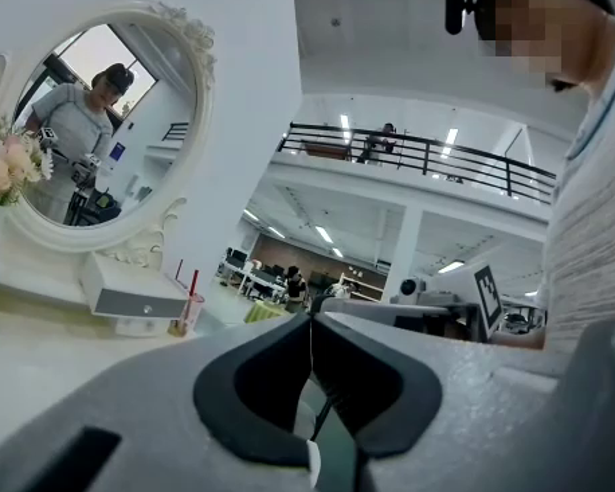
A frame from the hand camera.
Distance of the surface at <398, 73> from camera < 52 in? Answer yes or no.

no

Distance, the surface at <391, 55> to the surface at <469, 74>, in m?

1.669 m

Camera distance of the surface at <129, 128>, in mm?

3892 mm

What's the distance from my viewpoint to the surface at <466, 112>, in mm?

3063 mm

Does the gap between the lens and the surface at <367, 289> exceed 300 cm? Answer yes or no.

yes

